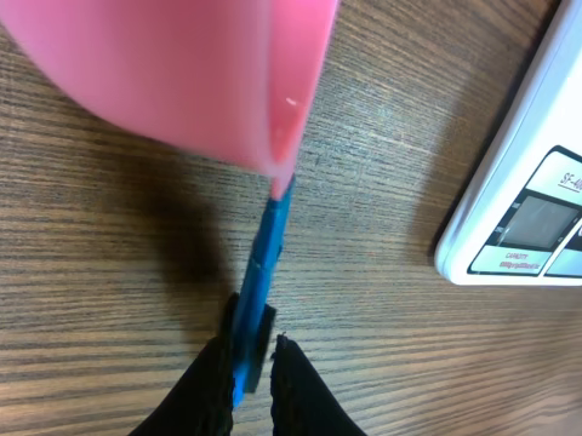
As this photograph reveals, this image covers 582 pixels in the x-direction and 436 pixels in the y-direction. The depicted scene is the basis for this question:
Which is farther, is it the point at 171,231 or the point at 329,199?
the point at 329,199

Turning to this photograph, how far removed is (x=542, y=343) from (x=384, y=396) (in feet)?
0.559

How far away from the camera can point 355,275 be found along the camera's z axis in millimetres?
151

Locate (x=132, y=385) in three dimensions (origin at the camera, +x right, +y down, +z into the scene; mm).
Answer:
(-49, 52, 116)

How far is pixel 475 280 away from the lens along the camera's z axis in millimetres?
169

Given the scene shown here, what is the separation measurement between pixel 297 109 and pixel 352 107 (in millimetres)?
24

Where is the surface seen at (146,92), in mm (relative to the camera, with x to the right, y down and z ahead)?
(-29, -25, 77)

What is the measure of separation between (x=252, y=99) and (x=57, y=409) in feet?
0.332

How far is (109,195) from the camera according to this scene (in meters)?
0.089

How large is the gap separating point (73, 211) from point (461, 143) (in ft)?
0.436

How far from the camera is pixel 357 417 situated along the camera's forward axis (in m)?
0.202

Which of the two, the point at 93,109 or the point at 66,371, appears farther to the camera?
the point at 66,371

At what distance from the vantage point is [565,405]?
1.447ft

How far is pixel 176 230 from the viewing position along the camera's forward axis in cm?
10.2

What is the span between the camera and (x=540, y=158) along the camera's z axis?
5.53 inches

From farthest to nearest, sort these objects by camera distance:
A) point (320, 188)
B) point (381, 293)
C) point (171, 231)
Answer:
point (381, 293) → point (320, 188) → point (171, 231)

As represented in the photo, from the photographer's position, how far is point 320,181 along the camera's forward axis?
0.122m
